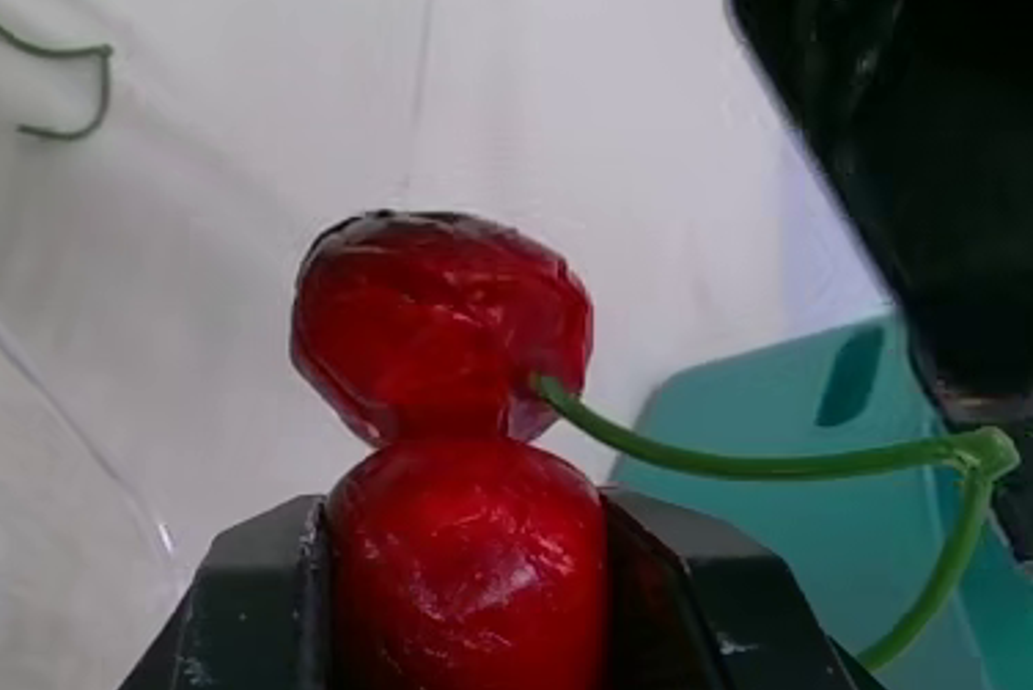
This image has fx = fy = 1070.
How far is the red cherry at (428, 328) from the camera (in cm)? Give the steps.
Physical span ≈ 2.8 cm
Edges: (292, 328), (589, 328)
Apparent span = 589 - 292 = 297 px
Depth = focal length × physical span / apparent span = 1070 × 2.8 / 297 = 10.1 cm
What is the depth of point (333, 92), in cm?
38.6
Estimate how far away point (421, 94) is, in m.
0.431
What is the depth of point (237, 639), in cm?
7.2
